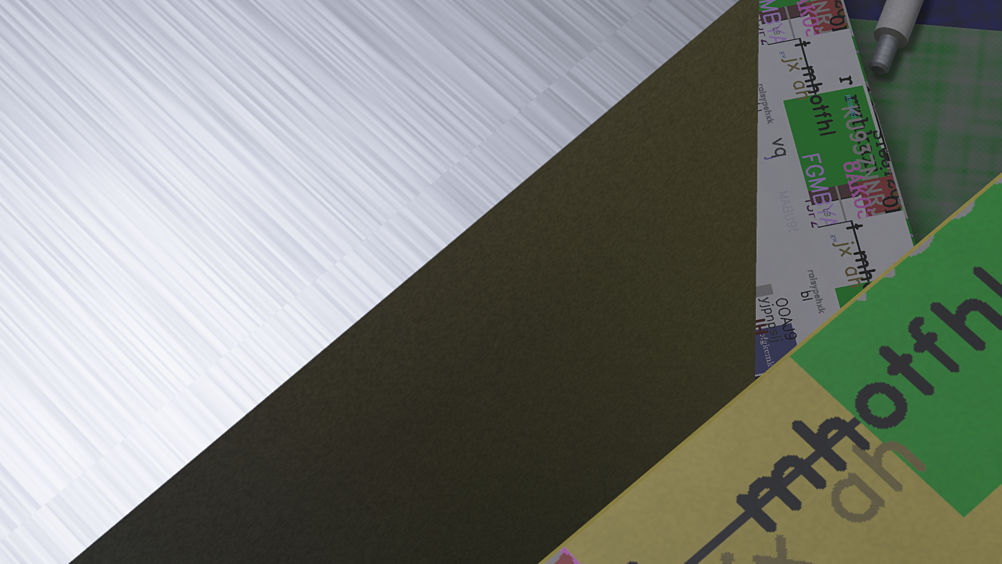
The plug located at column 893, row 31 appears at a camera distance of 693 millimeters.
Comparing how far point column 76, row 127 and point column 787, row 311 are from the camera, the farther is point column 787, row 311.
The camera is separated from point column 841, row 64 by 655 millimeters.
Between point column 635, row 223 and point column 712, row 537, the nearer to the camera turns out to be point column 712, row 537.
